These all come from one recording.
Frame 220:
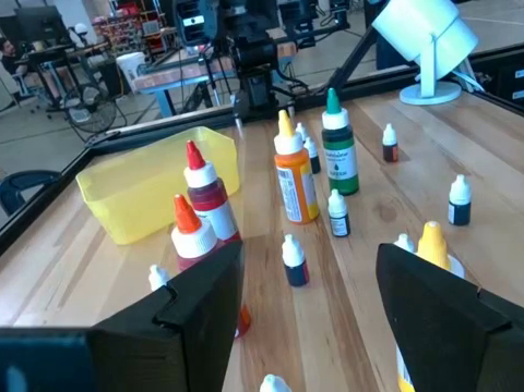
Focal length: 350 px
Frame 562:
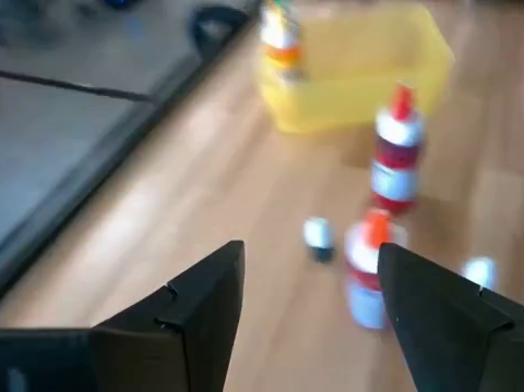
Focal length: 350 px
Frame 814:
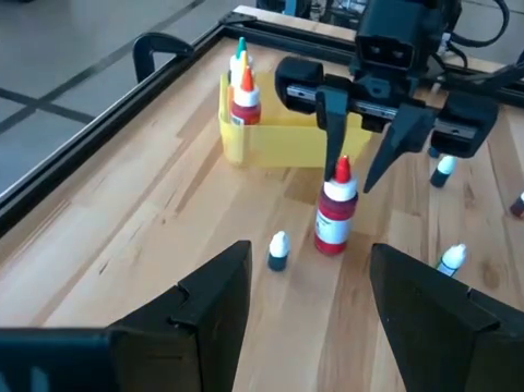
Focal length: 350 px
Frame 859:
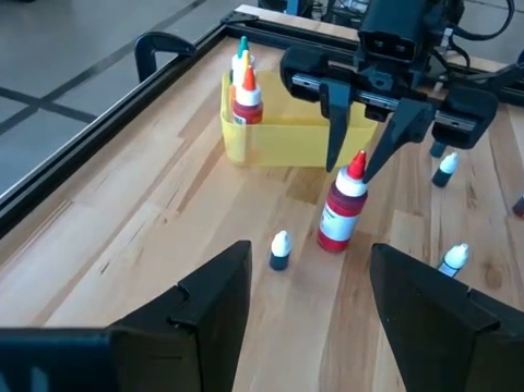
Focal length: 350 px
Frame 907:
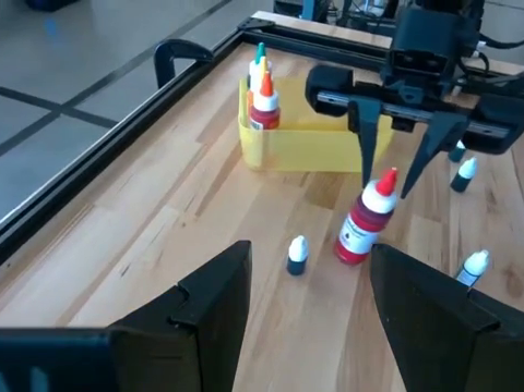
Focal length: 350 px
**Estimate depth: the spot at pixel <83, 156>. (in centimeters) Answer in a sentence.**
The camera is 43.4 cm from the spot at pixel <83, 156>.

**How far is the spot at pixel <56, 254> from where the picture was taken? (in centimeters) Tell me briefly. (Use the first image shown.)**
Estimated at 44.9 cm.

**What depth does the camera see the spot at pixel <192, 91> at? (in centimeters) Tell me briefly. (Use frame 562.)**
Looks like 50.3 cm.

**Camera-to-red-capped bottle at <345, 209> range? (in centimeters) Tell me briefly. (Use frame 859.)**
31.6 cm from the camera.

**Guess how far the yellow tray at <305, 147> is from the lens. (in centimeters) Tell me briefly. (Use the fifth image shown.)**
Roughly 42.3 cm.

